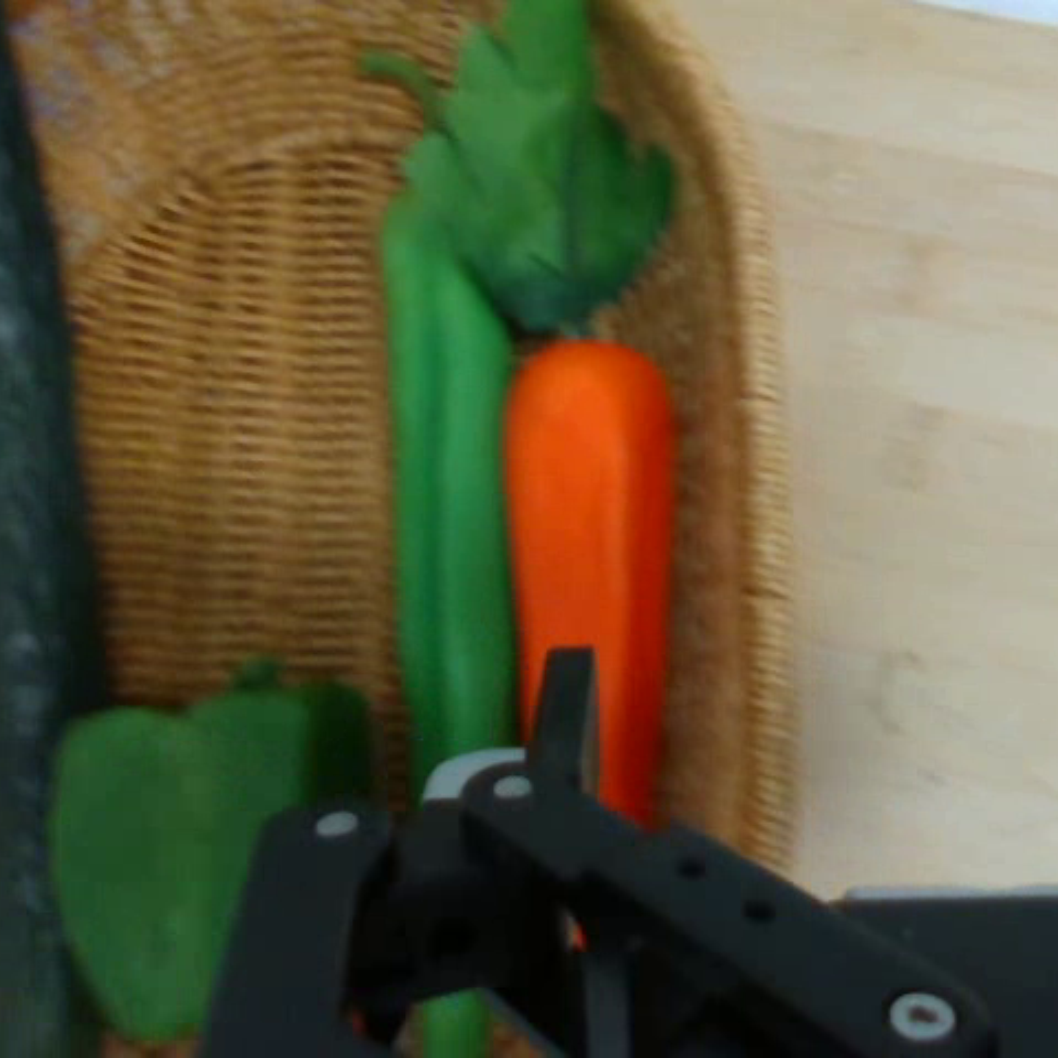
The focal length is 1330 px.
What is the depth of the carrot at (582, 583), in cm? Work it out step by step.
Physical size ≈ 4.0 cm
Edge pixels: (512, 583), (671, 583)
Size in the image = 671 - 512 = 159 px
Distance from the camera = focal length * physical size / size in the image = 1330 * 4.0 / 159 = 33.5 cm
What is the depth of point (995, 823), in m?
0.345
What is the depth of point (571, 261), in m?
0.342
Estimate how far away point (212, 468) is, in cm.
37.5
